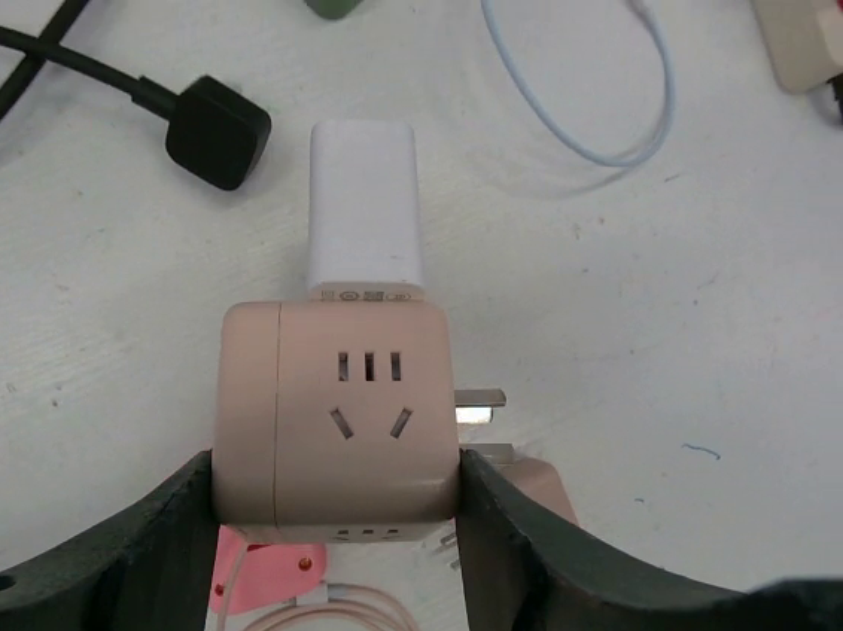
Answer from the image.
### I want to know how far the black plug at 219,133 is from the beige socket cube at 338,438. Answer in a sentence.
The direct distance between the black plug at 219,133 and the beige socket cube at 338,438 works out to 15 cm.

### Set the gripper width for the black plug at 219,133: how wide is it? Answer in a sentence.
The real width of the black plug at 219,133 is roughly 4 cm.

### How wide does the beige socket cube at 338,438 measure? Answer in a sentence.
The beige socket cube at 338,438 has a width of 5 cm.

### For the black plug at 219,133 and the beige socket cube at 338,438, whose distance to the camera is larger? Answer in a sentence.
For the black plug at 219,133 versus the beige socket cube at 338,438, the deeper object is the black plug.

